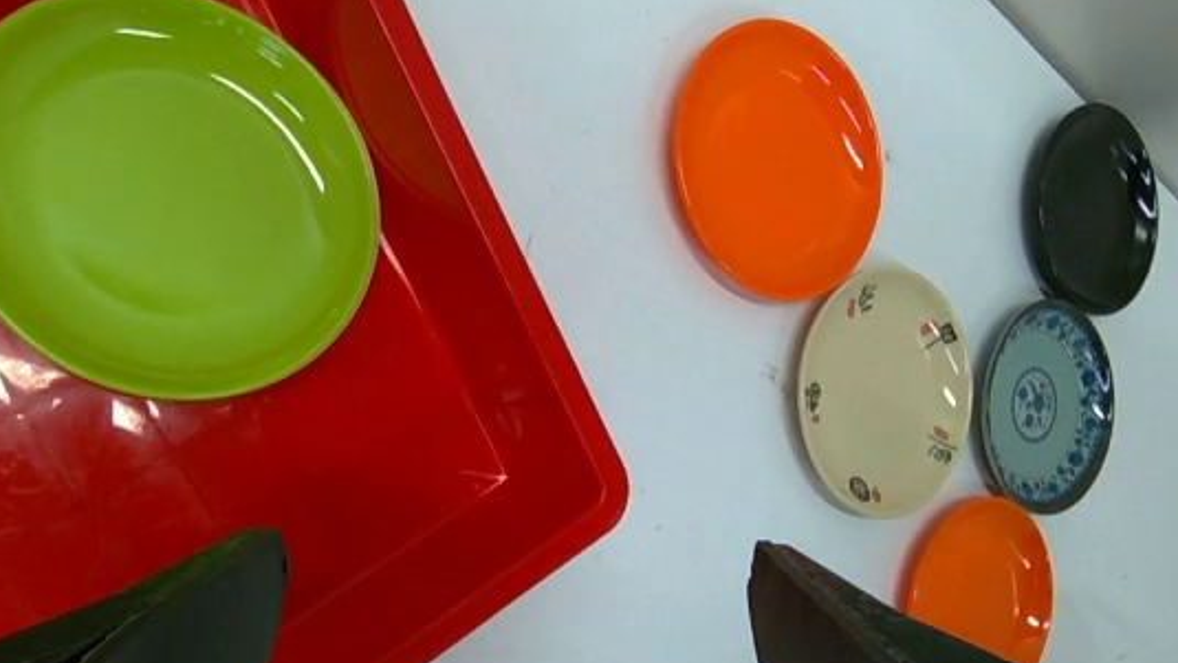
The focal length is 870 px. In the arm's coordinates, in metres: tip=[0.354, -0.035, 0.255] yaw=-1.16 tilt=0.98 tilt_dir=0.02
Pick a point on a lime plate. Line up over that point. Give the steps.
Lime plate: at (157, 186)
Where the gripper would land: (247, 492)
Offset right in the picture ~ -0.037 m
Offset up in the picture ~ 0.116 m
Picture right, in the arm's axes = (cos(yaw), sin(yaw)) = (cos(-1.16), sin(-1.16)) = (0.399, -0.917)
Picture up, in the arm's axes = (-sin(yaw), cos(yaw)) = (0.917, 0.399)
Move = offset right * picture right + offset up * picture up = -0.037 * (0.399, -0.917) + 0.116 * (0.917, 0.399) = (0.092, 0.080) m
Goal = tip + move = (0.354, -0.035) + (0.092, 0.080) = (0.446, 0.045) m
Length of the move = sqrt(0.092**2 + 0.080**2) = 0.122 m
Lined up before the move (within 0.02 m)? 0.122 >= 0.02, so no
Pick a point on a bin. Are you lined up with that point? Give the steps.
Bin: at (393, 472)
Where the gripper would land: (247, 492)
Offset right in the picture ~ 0.062 m
Offset up in the picture ~ 0.008 m
Picture right, in the arm's axes = (cos(yaw), sin(yaw)) = (cos(-1.16), sin(-1.16)) = (0.399, -0.917)
Picture up, in the arm's axes = (-sin(yaw), cos(yaw)) = (0.917, 0.399)
Move = offset right * picture right + offset up * picture up = 0.062 * (0.399, -0.917) + 0.008 * (0.917, 0.399) = (0.032, -0.054) m
Goal = tip + move = (0.354, -0.035) + (0.032, -0.054) = (0.386, -0.089) m
Length of the move = sqrt(0.032**2 + (-0.054)**2) = 0.063 m
Lined up (within 0.02 m)? 0.063 >= 0.02, so no
